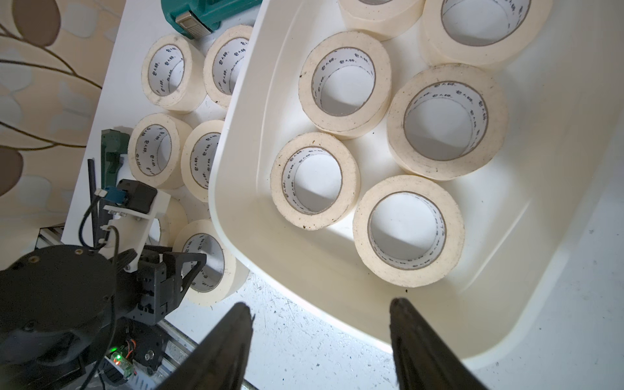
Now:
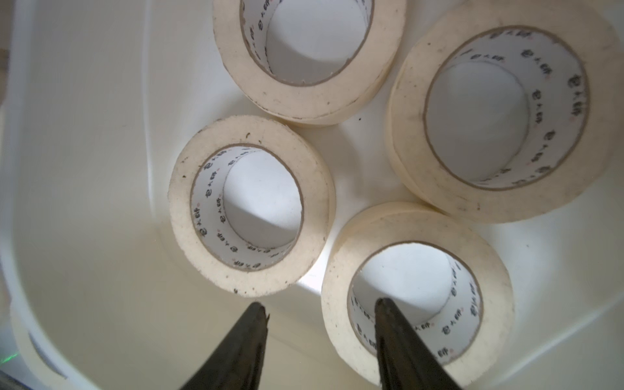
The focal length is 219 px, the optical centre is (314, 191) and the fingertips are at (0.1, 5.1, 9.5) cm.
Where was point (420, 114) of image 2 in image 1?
[401, 125]
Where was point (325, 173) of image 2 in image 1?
[354, 160]
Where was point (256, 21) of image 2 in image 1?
[317, 88]
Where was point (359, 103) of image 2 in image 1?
[371, 123]
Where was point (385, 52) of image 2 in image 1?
[382, 97]
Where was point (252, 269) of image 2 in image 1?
[314, 213]
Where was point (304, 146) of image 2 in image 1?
[342, 145]
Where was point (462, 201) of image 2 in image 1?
[427, 167]
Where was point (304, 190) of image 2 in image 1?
[342, 167]
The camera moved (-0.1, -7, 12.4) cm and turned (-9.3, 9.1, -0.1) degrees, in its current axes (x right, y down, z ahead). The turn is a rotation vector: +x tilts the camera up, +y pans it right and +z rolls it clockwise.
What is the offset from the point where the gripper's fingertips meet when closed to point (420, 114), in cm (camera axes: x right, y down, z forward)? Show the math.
Same point in image 1: (401, 125)
Lens distortion: small
Without the rotation = (401, 125) rotated by (9.3, -9.1, 0.1) degrees = (367, 88)
Parallax in x = 367 - 420 = -53 px
Pixels from centre = 367 - 314 = 53 px
Depth = (focal length · move right - pixels from centre · move ahead) / parallax = (219 · (-0.1) - 53 · 12.4) / (-53) = (-21.9 - 657.2) / (-53) = -679.1 / (-53) = 12.8 cm
Right of the camera ≈ 6.2 cm
Down from the camera ≈ -4.2 cm
From the fingertips = (right, down, depth) - fingertips = (6.2, -4.2, 12.8) - (0.1, 5.1, 9.5) = (6.1, -9.3, 3.3) cm
Between the fingers? no
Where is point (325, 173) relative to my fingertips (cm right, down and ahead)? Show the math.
Same point in image 1: (354, 160)
Lens distortion: small, but non-square pixels can throw off triangulation
Estimated depth ≈ 14.6 cm
Right of the camera = (x - centre x) · depth / focal length = (325 - 314) · 14.6 / 219 = 0.7 cm
Down from the camera = (y - centre y) · depth / focal length = (173 - 191) · 14.6 / 219 = -1.2 cm
From the fingertips = (right, down, depth) - fingertips = (0.7, -1.2, 14.6) - (0.1, 5.1, 9.5) = (0.6, -6.3, 5.1) cm
Between the fingers? no
